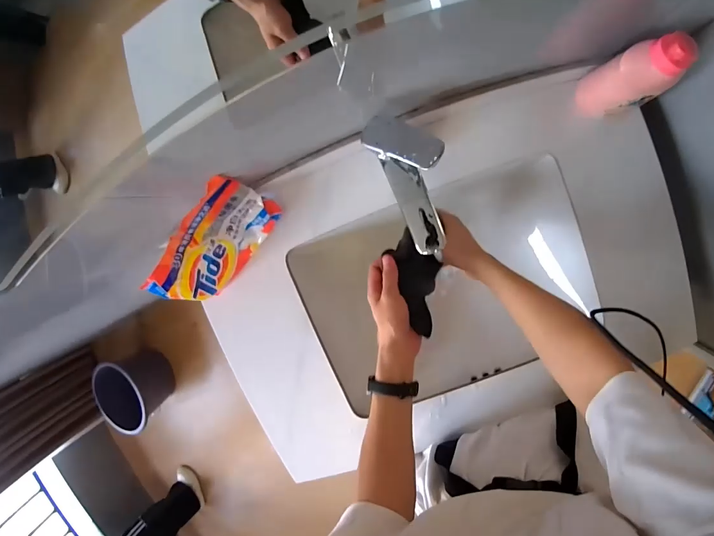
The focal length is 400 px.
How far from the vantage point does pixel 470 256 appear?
0.538 metres

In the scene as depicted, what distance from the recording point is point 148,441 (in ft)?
5.332

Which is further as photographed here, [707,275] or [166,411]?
[166,411]

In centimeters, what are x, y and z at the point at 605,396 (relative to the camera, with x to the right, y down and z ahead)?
(22.3, 11.3, 29.1)

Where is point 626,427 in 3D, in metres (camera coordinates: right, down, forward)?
(0.222, 0.129, 0.252)

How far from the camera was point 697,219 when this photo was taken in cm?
47.3

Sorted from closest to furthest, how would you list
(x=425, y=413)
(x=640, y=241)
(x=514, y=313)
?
(x=514, y=313) → (x=640, y=241) → (x=425, y=413)

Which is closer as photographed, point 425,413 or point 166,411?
point 425,413

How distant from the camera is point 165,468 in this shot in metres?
1.643

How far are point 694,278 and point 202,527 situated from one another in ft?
7.703

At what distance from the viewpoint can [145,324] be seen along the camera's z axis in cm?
156.6

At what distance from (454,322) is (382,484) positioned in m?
0.387

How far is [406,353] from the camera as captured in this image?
0.481m

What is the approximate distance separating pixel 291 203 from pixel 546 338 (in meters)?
0.403

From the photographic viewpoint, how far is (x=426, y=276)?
532 millimetres

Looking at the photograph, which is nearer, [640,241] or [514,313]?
[514,313]

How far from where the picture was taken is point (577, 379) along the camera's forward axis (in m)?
0.364

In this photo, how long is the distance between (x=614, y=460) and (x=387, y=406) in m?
0.269

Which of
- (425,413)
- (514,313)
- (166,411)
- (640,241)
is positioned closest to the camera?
(514,313)

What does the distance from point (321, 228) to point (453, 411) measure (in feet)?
1.154

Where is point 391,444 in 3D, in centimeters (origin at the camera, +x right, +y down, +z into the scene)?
(3.6, 20.5, 42.7)

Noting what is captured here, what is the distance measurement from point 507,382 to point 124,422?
1.559m

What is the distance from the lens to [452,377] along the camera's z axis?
71.1 cm
